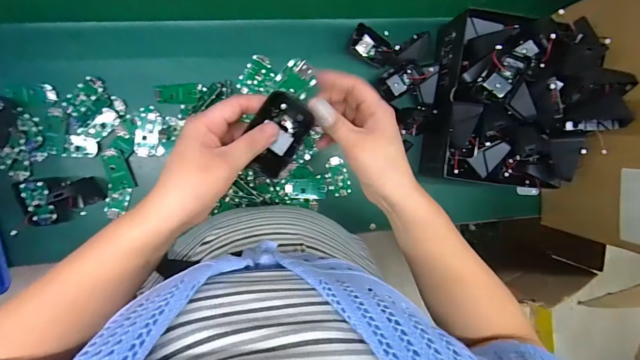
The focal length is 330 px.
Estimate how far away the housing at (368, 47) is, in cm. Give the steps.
Edge pixels: (351, 34), (390, 61)
Real size ≈ 7.3 cm
Apparent size = √((390 - 351)² + (61 - 34)²) = 47 px
Depth = focal length · real size / apparent size = 330 · 7.3 / 47 = 51.3 cm
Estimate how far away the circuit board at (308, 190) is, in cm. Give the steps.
Edge pixels: (284, 189), (326, 189)
Real size ≈ 6.8 cm
Apparent size = 326 - 284 = 42 px
Depth = focal length · real size / apparent size = 330 · 6.8 / 42 = 53.4 cm
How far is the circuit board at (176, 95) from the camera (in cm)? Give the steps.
Edge pixels: (155, 94), (204, 90)
Real size ≈ 7.4 cm
Apparent size = √((204 - 155)² + (94 - 90)²) = 49 px
Depth = focal length · real size / apparent size = 330 · 7.4 / 49 = 49.8 cm
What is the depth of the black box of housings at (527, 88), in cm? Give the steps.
Edge pixels: (432, 117), (634, 117)
Real size ≈ 29.5 cm
Apparent size = 634 - 432 = 202 px
Depth = focal length · real size / apparent size = 330 · 29.5 / 202 = 48.2 cm
